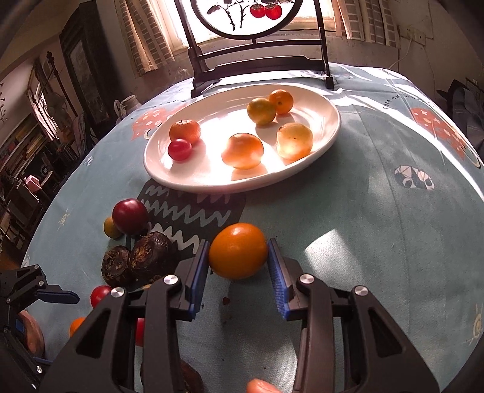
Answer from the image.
[request] If you measured from the camera, would the white oval plate or the cherry tomato at (178,147) be closer?
[reply] the cherry tomato
[request] I'm curious how wide the smooth orange fruit at (237,253) is. [centimetres] Round it. Write numbers in words.
[reply] four centimetres
[request] What's the depth to the smooth orange fruit at (237,253)? [centimetres] Round it. Write numbers in words.
[reply] ten centimetres
[request] Measure the straight-line distance from the smooth orange fruit at (237,253) to the white oval plate at (220,113). [centimetres] Round it. Write numbers in words.
[reply] twenty-six centimetres
